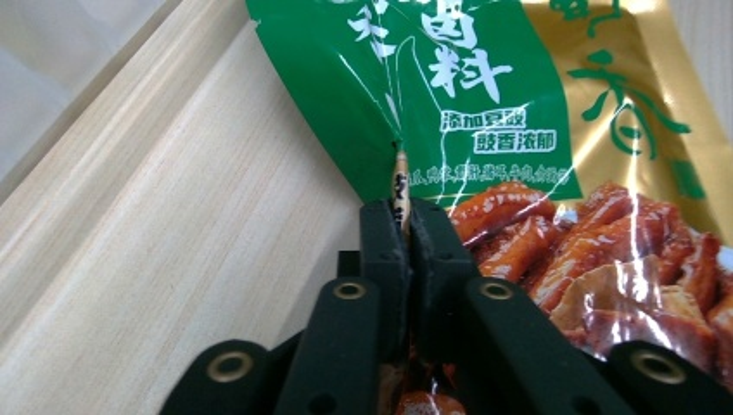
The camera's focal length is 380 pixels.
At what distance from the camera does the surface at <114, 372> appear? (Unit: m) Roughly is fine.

0.10 m.

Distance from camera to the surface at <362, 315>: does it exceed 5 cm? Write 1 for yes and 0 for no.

1

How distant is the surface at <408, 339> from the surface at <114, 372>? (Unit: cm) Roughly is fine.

8 cm.

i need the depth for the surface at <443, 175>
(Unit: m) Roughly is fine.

0.10 m.

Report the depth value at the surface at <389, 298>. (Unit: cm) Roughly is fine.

8 cm.

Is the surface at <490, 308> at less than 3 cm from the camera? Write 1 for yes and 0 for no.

0

